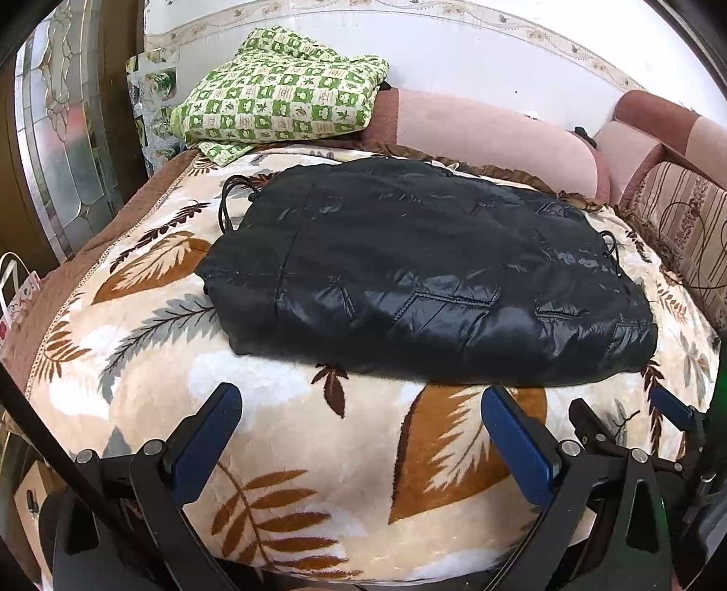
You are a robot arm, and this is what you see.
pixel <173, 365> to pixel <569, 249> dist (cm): 44
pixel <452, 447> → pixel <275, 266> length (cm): 19
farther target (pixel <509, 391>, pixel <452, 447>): pixel <509, 391>
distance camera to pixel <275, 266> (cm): 21
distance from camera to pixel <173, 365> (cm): 21
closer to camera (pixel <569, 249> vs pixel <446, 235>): pixel <446, 235>
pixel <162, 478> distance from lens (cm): 5
